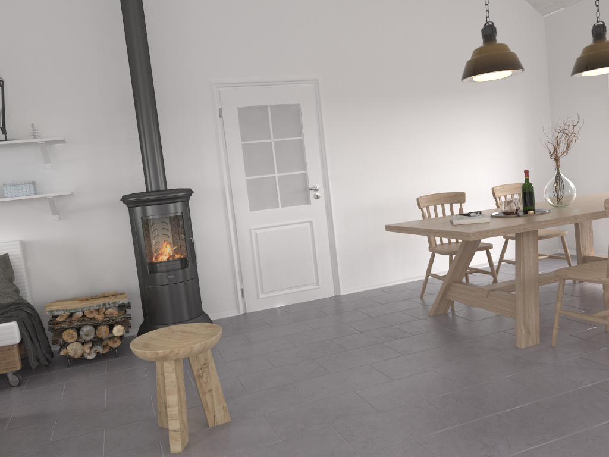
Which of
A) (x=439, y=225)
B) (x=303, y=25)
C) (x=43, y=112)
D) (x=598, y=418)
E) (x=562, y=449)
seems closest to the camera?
(x=562, y=449)

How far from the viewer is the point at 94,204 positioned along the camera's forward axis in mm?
4319

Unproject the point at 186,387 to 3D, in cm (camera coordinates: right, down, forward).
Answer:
(-70, 95, 315)

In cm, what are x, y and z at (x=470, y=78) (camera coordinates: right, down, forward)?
(116, -105, 369)

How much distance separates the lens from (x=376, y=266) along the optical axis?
17.2 ft

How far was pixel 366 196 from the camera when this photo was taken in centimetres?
517

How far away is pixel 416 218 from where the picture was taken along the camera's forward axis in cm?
537

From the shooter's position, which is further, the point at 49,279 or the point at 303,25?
the point at 303,25

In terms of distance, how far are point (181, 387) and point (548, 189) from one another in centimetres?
289

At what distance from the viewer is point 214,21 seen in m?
4.58

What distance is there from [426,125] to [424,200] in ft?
3.69

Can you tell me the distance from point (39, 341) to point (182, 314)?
1.00 meters

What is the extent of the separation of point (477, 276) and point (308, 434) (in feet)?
11.1

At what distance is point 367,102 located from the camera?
5.12m

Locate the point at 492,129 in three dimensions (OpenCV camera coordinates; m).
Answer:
(2.00, -1.06, 5.64)

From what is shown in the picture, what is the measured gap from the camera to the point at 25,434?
2730mm

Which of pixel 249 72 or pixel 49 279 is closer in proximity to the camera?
pixel 49 279

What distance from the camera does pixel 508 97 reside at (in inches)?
224

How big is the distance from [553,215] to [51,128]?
3770mm

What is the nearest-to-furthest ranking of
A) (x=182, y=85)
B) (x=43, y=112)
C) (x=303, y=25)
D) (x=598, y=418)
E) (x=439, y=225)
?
(x=598, y=418), (x=439, y=225), (x=43, y=112), (x=182, y=85), (x=303, y=25)

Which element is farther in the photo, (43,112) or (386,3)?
(386,3)

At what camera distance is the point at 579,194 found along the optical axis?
5.67 metres

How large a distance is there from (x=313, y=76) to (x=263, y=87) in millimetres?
494
